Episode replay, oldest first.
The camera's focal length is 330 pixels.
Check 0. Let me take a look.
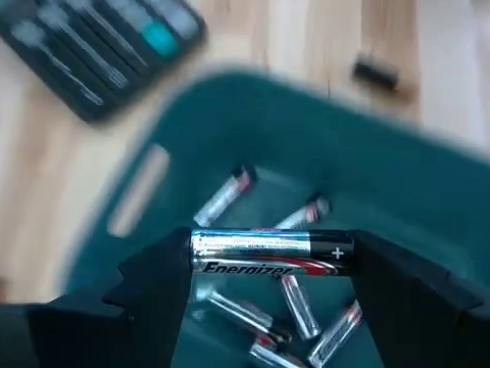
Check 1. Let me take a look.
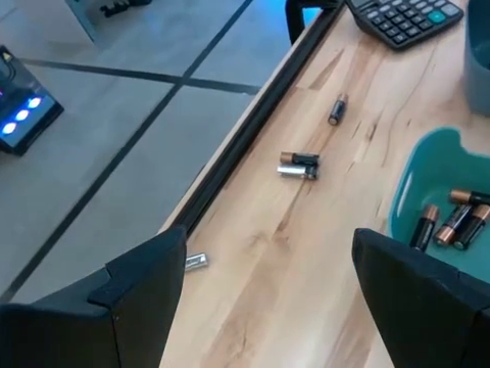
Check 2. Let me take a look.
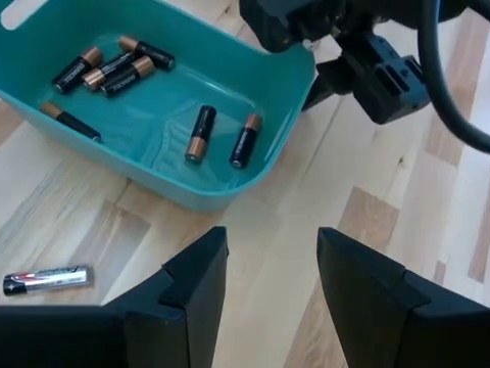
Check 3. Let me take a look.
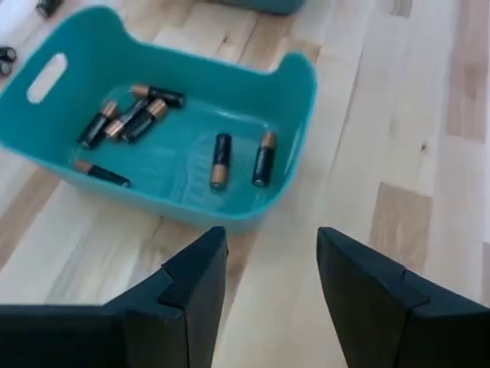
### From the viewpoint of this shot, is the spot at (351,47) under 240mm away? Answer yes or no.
No

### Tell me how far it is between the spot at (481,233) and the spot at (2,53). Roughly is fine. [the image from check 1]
The distance of the spot at (481,233) from the spot at (2,53) is about 2579mm.

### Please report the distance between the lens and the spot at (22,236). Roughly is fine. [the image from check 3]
The spot at (22,236) sits 260mm from the camera.

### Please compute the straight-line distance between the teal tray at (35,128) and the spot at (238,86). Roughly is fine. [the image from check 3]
The teal tray at (35,128) and the spot at (238,86) are 164mm apart.

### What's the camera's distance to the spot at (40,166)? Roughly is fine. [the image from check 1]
In camera coordinates, the spot at (40,166) has a depth of 2110mm.

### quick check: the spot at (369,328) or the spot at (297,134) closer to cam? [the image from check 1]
From the camera's viewpoint, the closer of the spot at (369,328) and the spot at (297,134) is the spot at (369,328).

